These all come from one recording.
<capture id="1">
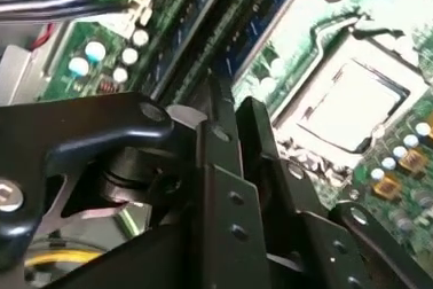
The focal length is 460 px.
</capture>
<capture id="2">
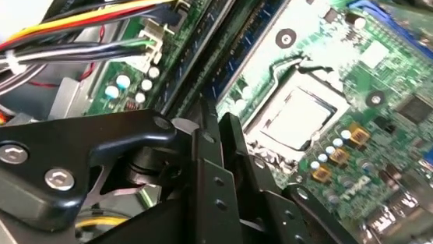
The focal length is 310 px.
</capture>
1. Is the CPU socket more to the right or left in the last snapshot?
right
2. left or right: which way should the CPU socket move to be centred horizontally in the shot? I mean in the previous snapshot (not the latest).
left
